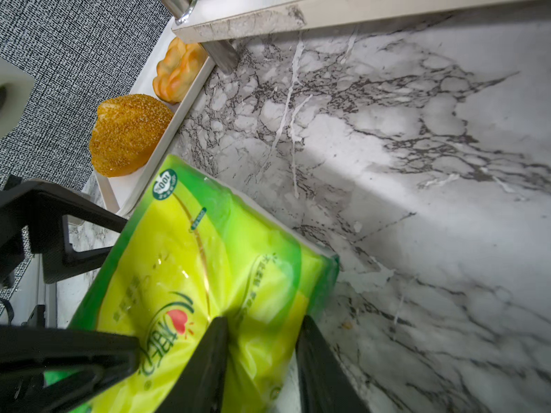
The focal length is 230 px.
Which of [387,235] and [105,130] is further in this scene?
[105,130]

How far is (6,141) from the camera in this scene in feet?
1.352

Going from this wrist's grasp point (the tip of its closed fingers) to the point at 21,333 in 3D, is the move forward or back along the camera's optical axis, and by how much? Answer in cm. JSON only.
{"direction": "back", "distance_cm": 1.7}

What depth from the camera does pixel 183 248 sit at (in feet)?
0.334

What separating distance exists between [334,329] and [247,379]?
58 mm

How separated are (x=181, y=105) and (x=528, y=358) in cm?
31.4

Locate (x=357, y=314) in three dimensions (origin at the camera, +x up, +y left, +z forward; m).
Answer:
(-0.050, -0.040, 0.118)

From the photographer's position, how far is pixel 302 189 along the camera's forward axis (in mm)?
157

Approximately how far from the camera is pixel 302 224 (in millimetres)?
150

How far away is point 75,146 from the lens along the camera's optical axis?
0.479 metres

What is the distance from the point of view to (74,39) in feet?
1.377

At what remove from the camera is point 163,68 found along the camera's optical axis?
0.960 ft

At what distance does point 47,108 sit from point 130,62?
7.40 inches

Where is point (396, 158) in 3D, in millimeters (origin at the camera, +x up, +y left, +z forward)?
(25, -66, 130)

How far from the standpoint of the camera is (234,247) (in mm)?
93

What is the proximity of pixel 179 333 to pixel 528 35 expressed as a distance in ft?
0.659

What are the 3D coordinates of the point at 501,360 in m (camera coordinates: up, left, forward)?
(-0.052, -0.081, 0.090)

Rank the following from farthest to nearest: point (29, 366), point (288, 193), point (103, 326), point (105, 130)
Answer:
point (105, 130) > point (288, 193) > point (103, 326) > point (29, 366)

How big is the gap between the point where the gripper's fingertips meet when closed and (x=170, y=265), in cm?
4.9

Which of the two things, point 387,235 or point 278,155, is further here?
point 278,155

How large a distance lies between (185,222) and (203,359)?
0.054 meters

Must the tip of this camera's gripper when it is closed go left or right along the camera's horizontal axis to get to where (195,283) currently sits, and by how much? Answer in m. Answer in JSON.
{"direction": "left", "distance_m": 0.029}

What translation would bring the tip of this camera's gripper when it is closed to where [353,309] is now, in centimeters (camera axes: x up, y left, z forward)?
(0.0, -4.4, 2.4)

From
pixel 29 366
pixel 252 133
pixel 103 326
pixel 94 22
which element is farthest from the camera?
pixel 94 22

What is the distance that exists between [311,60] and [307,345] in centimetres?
19.0

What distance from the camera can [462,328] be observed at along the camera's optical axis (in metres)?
0.097

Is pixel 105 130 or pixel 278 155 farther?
pixel 105 130
